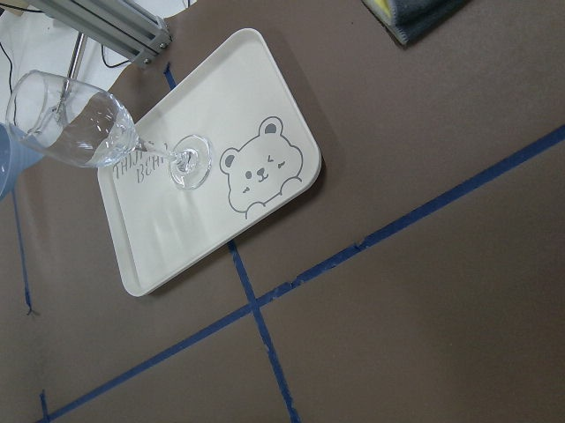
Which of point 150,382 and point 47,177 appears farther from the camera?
point 47,177

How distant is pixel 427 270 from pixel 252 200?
0.195 meters

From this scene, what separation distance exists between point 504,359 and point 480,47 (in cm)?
25.5

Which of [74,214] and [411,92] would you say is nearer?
[411,92]

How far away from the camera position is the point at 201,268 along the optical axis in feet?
1.548

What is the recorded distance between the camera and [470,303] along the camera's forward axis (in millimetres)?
322

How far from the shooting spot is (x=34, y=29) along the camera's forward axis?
1.004 meters

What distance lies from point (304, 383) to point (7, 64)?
1.132 metres

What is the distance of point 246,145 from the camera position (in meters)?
0.461

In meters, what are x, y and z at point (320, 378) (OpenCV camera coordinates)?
(0.034, 0.156, 0.377)

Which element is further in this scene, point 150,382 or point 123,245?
point 123,245

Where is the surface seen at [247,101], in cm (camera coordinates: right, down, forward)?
(-4.2, -12.5, 47.1)

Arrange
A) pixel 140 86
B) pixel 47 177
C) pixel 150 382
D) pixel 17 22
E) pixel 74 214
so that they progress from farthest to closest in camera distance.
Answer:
pixel 17 22 > pixel 47 177 > pixel 74 214 > pixel 140 86 > pixel 150 382

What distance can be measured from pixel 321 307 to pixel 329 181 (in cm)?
12.3

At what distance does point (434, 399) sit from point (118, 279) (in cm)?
41.0

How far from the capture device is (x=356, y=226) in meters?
0.381

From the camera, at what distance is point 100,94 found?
0.375 metres

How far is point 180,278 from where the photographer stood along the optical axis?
0.487m

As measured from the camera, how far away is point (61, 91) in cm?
35.5

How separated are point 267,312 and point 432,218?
0.614 ft

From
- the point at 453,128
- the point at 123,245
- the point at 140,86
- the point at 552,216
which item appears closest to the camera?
the point at 552,216

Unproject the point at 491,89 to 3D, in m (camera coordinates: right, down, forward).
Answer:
(0.172, -0.100, 0.338)

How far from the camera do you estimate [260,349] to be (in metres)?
0.415
